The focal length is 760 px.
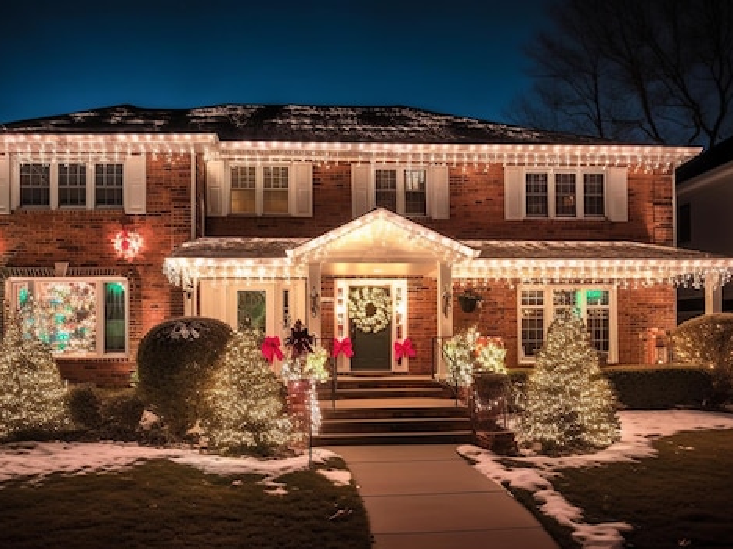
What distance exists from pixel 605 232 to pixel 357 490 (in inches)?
467

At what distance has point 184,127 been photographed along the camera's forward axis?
18.1 meters

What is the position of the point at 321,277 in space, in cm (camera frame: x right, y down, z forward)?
(-106, 7, 1800)

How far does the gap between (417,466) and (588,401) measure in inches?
117

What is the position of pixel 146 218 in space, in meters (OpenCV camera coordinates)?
(-4.90, -1.26, 16.71)

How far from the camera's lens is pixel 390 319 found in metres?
17.9

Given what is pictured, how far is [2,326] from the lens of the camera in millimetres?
16282

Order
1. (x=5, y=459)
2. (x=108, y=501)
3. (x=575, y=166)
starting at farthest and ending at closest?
(x=575, y=166) → (x=5, y=459) → (x=108, y=501)

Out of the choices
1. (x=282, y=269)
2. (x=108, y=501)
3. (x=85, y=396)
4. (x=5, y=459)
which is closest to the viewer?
(x=108, y=501)

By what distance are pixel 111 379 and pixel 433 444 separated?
7.72 metres

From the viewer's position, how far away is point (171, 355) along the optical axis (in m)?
12.2

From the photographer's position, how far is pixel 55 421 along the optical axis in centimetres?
1223

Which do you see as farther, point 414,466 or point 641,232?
point 641,232

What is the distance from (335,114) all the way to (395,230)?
6866mm

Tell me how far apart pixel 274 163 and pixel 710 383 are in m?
10.6

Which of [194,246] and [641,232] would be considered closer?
[194,246]

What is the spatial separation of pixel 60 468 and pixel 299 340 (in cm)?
468

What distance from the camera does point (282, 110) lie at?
846 inches

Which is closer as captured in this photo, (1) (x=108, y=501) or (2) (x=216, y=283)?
(1) (x=108, y=501)

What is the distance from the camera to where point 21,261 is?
16426mm

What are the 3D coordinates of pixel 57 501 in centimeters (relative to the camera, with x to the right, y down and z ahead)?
(-360, 264, 868)

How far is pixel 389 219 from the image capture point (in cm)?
1526

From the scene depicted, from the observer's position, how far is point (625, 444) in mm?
12158
